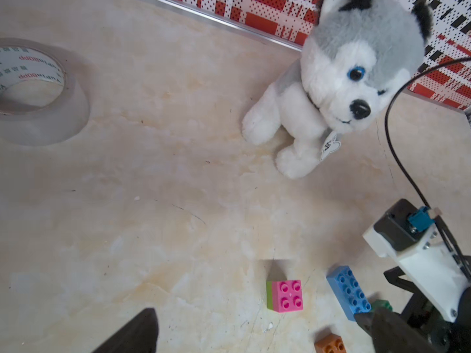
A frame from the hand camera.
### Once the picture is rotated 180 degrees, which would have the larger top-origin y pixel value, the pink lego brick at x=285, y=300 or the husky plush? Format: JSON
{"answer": "the husky plush"}

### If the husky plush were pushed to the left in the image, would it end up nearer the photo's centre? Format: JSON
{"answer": "yes"}

